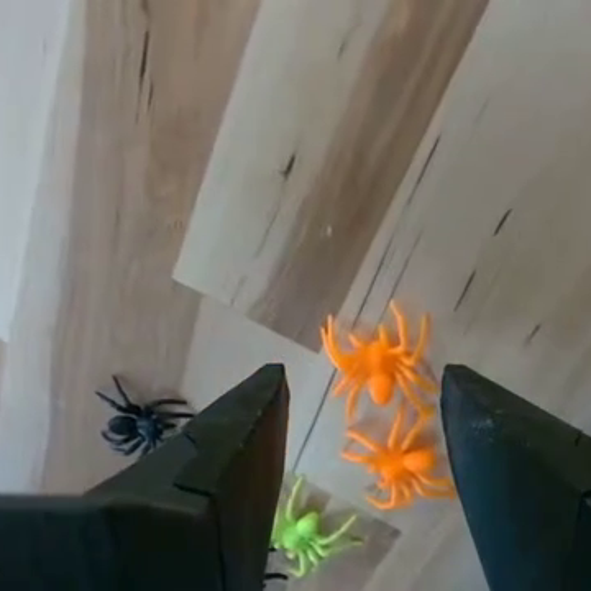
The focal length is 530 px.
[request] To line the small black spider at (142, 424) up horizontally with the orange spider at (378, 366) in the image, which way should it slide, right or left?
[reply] Right
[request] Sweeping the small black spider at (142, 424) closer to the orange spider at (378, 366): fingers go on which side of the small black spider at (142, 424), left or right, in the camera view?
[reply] Left
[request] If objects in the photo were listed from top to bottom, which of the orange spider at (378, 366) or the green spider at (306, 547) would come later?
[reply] The green spider
